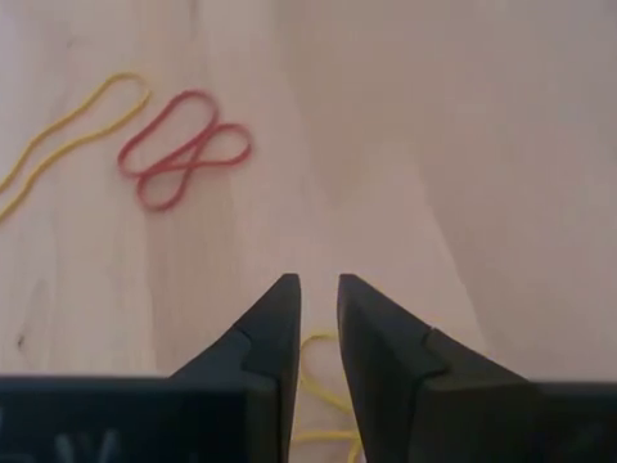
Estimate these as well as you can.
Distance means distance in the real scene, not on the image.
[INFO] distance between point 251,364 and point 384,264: 14.0 centimeters
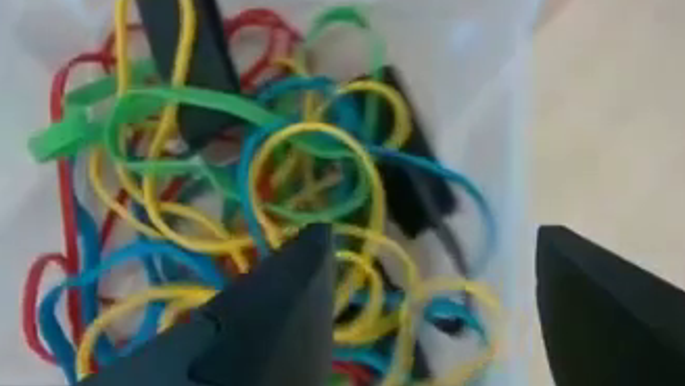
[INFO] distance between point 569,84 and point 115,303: 16.7 centimeters
